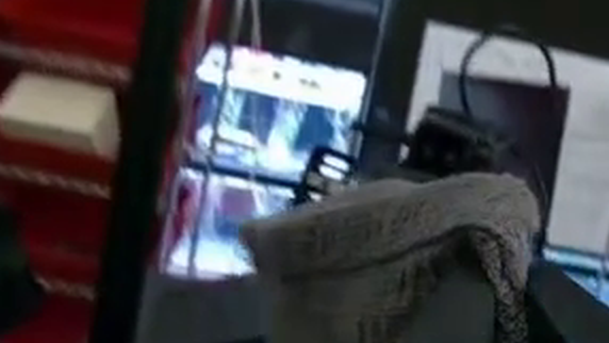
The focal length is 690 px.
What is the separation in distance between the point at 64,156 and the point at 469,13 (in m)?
2.04

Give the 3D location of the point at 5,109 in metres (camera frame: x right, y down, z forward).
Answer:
(-0.970, -0.205, 2.527)

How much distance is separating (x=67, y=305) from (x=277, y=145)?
4.588 feet

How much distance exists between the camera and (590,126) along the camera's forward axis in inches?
127.91

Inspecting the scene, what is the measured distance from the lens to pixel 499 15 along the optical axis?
344.7cm

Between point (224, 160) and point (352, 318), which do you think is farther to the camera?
point (224, 160)

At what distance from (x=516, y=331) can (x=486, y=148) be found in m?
0.47

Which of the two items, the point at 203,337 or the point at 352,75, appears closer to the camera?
the point at 203,337

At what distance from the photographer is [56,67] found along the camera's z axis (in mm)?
2604

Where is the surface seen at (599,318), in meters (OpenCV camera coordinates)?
(0.034, 0.017, 0.076)

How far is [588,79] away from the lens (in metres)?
3.25

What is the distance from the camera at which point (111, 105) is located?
2.55 meters

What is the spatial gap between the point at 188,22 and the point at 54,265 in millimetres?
2023

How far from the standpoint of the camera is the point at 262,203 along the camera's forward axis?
3.58 meters

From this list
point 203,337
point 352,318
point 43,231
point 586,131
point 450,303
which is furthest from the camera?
point 586,131

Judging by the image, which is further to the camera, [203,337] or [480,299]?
[203,337]

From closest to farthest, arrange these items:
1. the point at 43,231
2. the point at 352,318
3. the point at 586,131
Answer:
the point at 352,318 < the point at 43,231 < the point at 586,131

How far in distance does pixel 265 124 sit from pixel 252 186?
1.047ft

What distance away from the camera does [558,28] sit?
340.0 centimetres

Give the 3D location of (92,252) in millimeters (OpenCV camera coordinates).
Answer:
(-707, 279, 2558)

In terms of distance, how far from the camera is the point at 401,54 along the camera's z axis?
139.07 inches

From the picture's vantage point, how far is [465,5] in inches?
136.69

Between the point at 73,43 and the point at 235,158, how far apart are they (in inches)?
47.66
